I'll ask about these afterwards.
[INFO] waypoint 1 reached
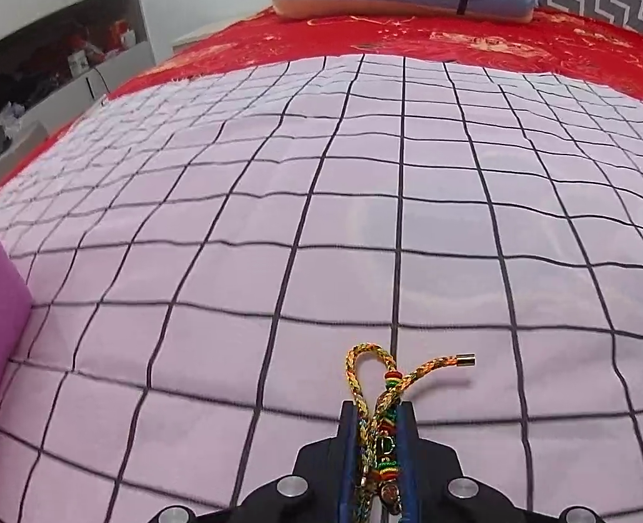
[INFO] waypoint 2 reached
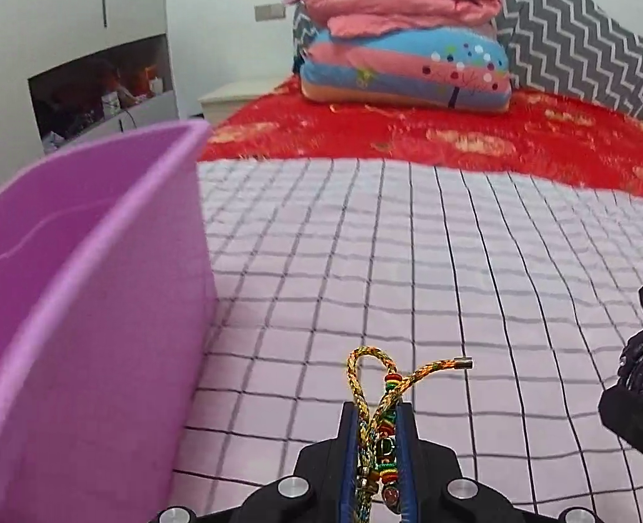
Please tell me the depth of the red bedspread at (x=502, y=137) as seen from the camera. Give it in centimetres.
88.2
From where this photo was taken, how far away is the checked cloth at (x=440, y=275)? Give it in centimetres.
41.6
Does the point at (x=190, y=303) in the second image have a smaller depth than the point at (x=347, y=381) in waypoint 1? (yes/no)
No.
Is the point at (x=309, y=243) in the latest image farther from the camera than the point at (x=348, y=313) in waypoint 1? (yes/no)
Yes.
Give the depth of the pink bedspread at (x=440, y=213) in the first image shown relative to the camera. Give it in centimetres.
18.5
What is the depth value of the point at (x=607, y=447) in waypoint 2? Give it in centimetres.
22.4
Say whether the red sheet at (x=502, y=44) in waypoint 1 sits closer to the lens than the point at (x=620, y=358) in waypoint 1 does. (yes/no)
No.
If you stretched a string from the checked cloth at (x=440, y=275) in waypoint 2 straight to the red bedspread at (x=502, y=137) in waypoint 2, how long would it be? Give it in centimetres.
66.7
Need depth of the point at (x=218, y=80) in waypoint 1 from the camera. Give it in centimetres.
45.3
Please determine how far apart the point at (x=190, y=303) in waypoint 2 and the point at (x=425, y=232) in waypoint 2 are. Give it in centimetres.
31.5
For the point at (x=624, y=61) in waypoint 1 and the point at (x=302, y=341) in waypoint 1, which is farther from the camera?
point at (x=624, y=61) in waypoint 1
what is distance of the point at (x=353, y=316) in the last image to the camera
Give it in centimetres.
37.0
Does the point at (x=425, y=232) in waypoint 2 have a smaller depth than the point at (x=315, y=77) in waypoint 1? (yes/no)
No.
